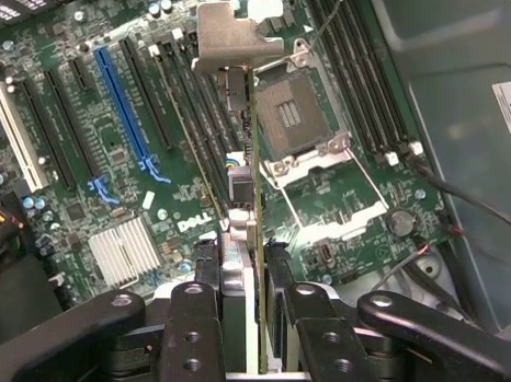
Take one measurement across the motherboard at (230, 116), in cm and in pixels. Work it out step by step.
Physical size ≈ 30.4 cm
Edges: (22, 205), (386, 51)
Size in pixels = √((386 - 22)² + (205 - 51)²) = 395 px
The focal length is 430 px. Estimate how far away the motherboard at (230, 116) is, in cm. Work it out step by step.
Depth = focal length · physical size / size in pixels = 430 · 30.4 / 395 = 33.1 cm
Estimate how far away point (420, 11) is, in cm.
28.1
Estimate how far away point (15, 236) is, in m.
0.289
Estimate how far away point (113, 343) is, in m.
0.097
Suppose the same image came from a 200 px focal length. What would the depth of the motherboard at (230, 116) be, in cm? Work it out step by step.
Depth = focal length · physical size / size in pixels = 200 · 30.4 / 395 = 15.4 cm
